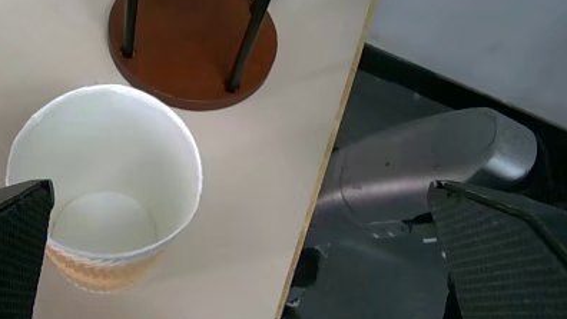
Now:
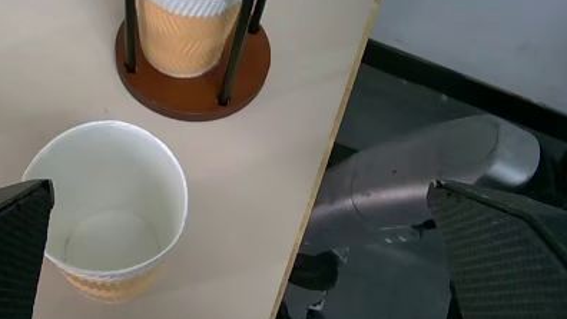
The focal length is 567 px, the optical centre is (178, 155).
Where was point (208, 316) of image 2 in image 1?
[210, 311]
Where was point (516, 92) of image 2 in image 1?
[488, 93]
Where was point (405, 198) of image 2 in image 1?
[398, 192]
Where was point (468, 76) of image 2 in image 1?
[443, 76]
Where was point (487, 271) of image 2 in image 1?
on the gripper
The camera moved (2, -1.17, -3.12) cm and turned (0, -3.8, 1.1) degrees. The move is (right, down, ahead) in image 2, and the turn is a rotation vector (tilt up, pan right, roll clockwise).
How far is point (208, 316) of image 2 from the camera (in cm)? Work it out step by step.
Match in image 1: (210, 311)
Lens distortion: small
With the camera's turn undone = (210, 311) rotated by (0, 3.8, -1.1) degrees = (251, 311)
Disparity in x = 251 - 208 = 43 px
Pixels from centre = 251 - 178 = 73 px
Depth = (focal length · move right - pixels from centre · move ahead) / disparity = (567 · 2 - 73 · (-3.12)) / 43 = (1134 - (-227.76)) / 43 = 1361.76 / 43 = 31.7 cm
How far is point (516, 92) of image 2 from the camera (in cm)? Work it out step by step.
Match in image 1: (488, 93)
Lens distortion: small
With the camera's turn undone = (488, 93) rotated by (0, 3.8, -1.1) degrees = (537, 84)
Disparity in x = 537 - 516 = 21 px
Pixels from centre = 537 - 178 = 359 px
Depth = (focal length · move right - pixels from centre · move ahead) / disparity = (567 · 2 - 359 · (-3.12)) / 21 = (1134 - (-1120.08)) / 21 = 2254.08 / 21 = 107.3 cm
